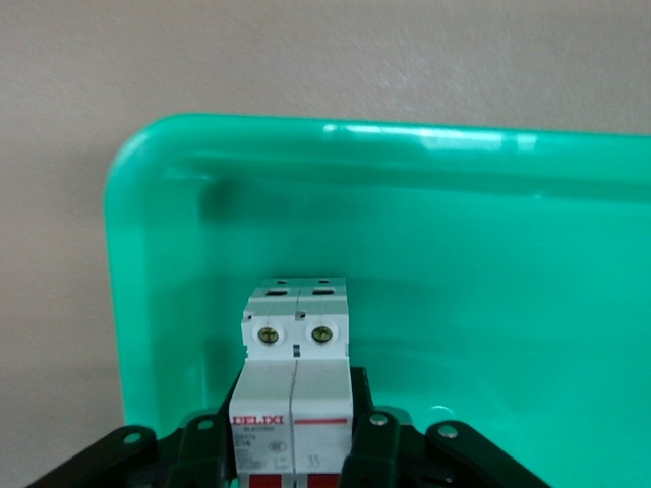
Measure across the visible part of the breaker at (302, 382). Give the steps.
Actual size ≈ 3.5 cm
Opposite edges: (237, 382), (350, 382)
Size in pixels = 350 − 237 = 113 px
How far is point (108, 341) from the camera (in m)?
0.190
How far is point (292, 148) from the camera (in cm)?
13.8
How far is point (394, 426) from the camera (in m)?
0.114
